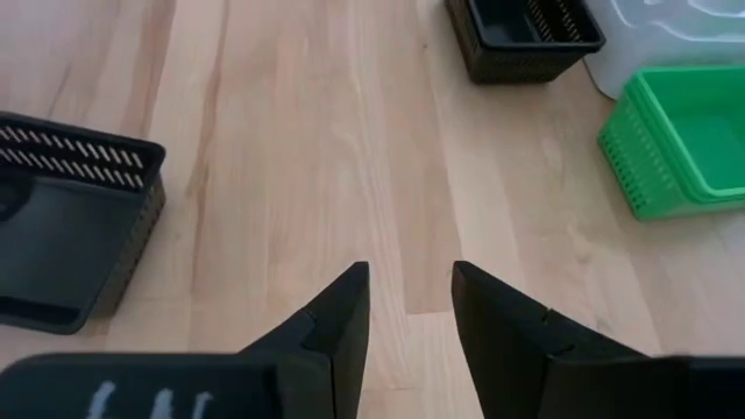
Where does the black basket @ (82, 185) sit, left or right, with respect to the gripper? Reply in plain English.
It's left for the black basket @ (82, 185).

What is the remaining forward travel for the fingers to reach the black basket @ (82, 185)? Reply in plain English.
148 mm along the approach axis.

